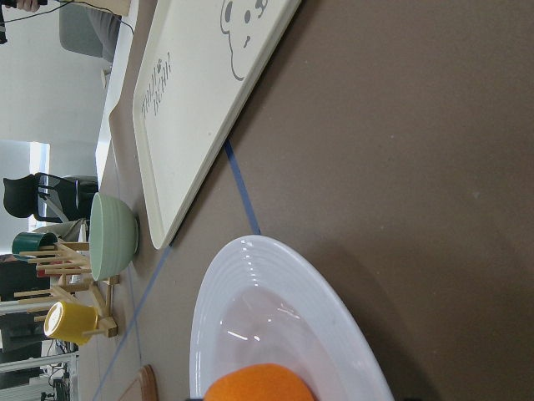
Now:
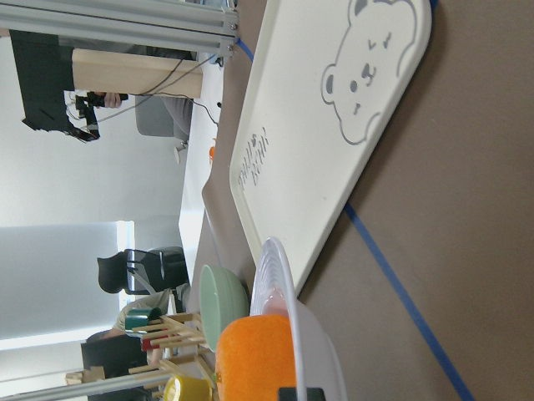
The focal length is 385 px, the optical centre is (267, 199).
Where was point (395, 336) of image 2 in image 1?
hidden
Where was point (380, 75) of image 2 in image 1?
[269, 7]
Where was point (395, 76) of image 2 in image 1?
[279, 8]
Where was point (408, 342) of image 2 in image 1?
hidden
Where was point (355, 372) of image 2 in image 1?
hidden
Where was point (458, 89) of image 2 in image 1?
[326, 29]
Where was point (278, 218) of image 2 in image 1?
[172, 152]
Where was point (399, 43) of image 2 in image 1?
out of view
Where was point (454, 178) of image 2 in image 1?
[310, 122]
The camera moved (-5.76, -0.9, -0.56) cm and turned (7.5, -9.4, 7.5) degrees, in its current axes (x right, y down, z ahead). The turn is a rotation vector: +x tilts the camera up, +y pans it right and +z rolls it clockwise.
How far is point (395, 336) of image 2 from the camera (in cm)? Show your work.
In image 1: hidden, so can't triangulate
Estimated depth ≈ 30.5 cm
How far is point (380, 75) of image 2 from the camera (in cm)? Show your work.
In image 1: (269, 7)
Lens distortion: small
Without the rotation = (269, 7) rotated by (-7.5, 9.4, -7.5) degrees = (310, 62)
Parallax in x = 310 - 380 = -70 px
Pixels from centre = 310 - 267 = 43 px
Depth = (focal length * move right - pixels from centre * move ahead) / parallax = (385 * (-5.76) - 43 * (-0.56)) / (-70) = (-2217.6 - (-24.08)) / (-70) = -2193.52 / (-70) = 31.3 cm
